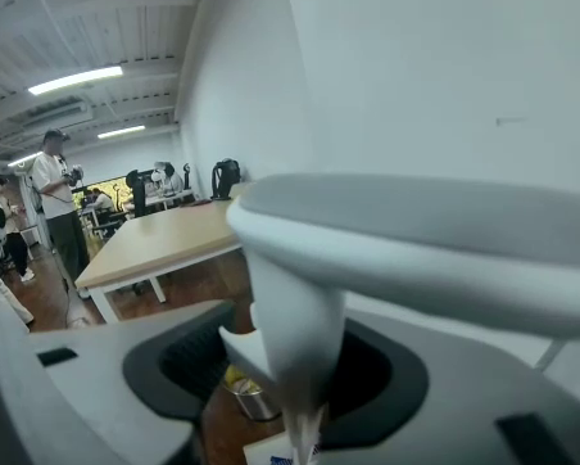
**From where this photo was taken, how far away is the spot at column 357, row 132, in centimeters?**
33.3

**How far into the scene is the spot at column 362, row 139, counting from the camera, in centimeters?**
33.0

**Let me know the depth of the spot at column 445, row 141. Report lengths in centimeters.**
22.0

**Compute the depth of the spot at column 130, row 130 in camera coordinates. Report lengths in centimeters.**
318.9

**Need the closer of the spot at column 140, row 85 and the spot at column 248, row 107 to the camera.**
spot at column 248, row 107

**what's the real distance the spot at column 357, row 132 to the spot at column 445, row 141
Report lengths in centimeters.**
16.2

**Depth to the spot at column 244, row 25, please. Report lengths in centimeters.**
77.1

